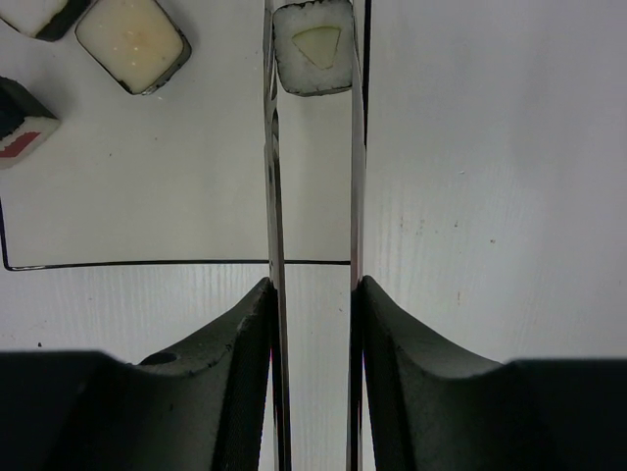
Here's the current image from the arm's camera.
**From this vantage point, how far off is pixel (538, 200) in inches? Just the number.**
10.1

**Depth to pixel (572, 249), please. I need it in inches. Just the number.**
10.6

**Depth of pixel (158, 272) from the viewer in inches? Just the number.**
10.1

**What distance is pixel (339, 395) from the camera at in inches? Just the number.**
11.4

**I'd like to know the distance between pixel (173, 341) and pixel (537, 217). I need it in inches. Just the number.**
10.5

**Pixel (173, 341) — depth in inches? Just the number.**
10.7

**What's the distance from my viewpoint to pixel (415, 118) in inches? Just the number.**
9.4

